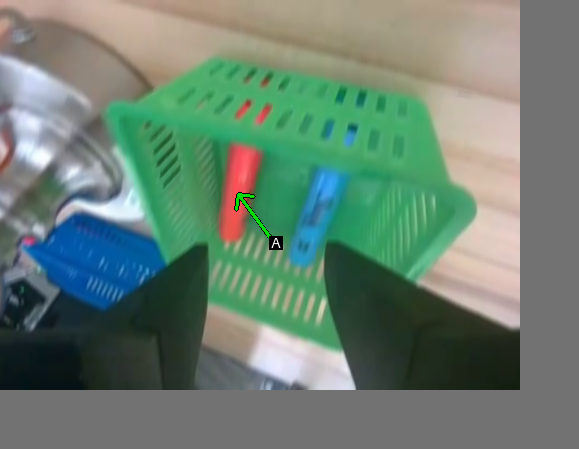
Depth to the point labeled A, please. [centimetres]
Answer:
18.5
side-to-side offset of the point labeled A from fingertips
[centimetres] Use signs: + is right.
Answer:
-0.9
